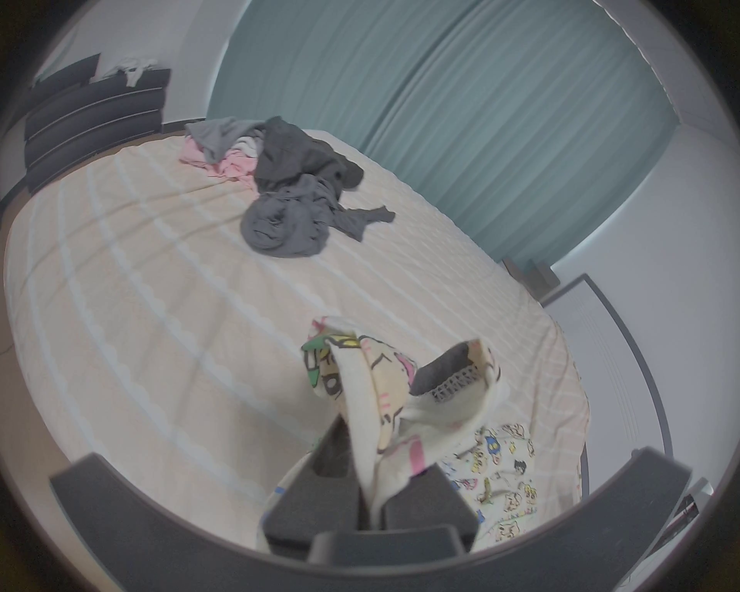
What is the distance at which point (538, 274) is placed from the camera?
1.323 m

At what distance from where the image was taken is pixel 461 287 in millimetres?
609

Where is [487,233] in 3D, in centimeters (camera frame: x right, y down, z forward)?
(91.2, -48.7, 136.8)

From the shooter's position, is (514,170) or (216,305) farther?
(514,170)

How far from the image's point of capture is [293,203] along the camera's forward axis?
0.946 feet

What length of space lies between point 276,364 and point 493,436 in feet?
1.239

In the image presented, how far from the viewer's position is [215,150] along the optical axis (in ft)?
0.946

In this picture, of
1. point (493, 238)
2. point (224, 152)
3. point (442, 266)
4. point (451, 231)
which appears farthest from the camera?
point (493, 238)

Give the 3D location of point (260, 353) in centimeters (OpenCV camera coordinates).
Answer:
(-12.4, 6.5, 20.5)

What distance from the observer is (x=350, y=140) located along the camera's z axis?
3.856 ft

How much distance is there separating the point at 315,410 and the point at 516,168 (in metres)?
1.652

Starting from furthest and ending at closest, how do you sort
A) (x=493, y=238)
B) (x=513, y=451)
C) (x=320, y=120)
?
(x=493, y=238) > (x=320, y=120) > (x=513, y=451)

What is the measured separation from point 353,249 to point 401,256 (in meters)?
0.153

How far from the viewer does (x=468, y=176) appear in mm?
1155

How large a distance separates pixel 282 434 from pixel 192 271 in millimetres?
227

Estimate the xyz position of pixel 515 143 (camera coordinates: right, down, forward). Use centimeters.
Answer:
(94.4, -99.5, 91.0)

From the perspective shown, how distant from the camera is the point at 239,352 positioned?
19.3cm

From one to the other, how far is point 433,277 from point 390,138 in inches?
46.11

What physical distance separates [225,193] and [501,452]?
2.312 feet

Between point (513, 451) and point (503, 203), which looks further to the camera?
point (503, 203)

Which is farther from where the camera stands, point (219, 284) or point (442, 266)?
point (442, 266)

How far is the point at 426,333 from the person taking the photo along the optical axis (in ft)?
1.251

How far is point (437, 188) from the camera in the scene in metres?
1.272
